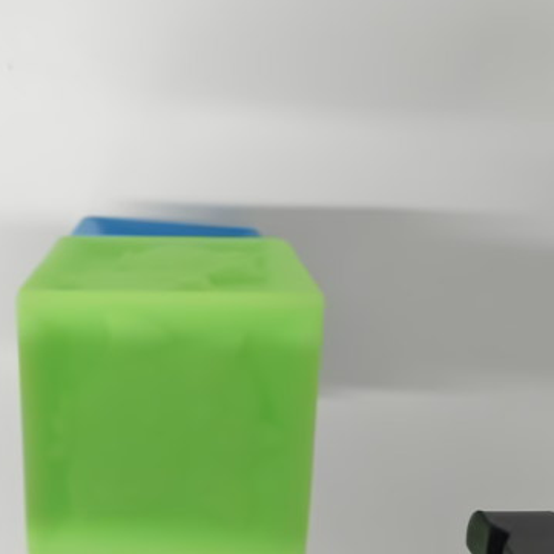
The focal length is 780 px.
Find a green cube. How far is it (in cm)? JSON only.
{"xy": [169, 350], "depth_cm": 13.5}
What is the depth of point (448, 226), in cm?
23.5
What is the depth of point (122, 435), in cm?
13.9
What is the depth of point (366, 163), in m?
0.23
